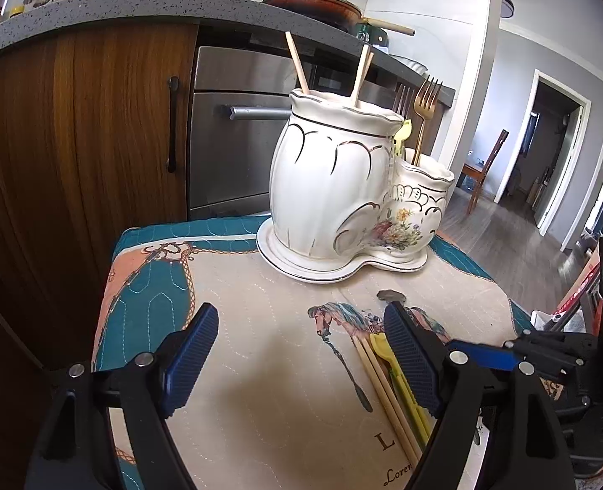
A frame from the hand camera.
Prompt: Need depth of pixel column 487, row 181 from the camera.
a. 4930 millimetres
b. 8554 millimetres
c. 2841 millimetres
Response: c

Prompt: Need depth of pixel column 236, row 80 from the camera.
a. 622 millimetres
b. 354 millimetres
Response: b

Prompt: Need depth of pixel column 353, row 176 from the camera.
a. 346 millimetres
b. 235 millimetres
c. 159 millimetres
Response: c

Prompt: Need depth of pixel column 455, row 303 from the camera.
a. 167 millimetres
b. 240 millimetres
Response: b

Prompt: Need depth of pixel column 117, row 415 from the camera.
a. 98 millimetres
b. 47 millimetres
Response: a

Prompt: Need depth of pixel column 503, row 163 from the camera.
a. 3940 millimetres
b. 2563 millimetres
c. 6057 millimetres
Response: b

